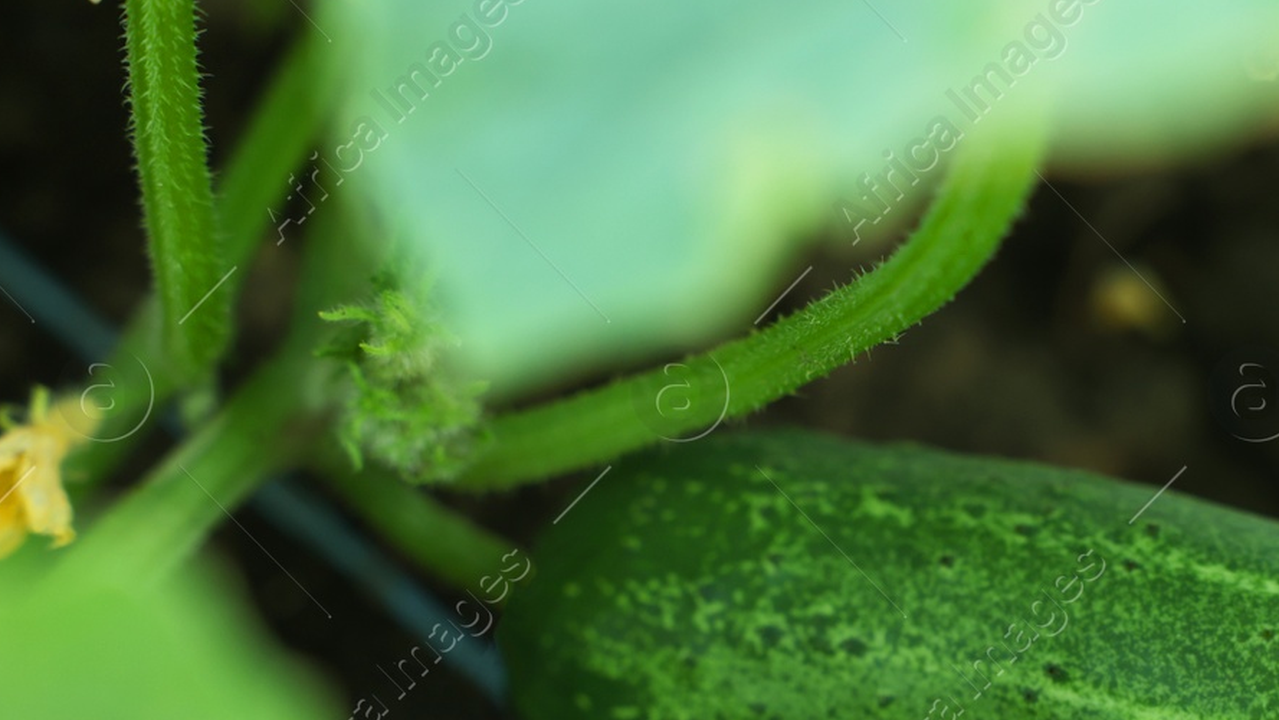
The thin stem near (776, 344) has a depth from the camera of 30.7 cm.
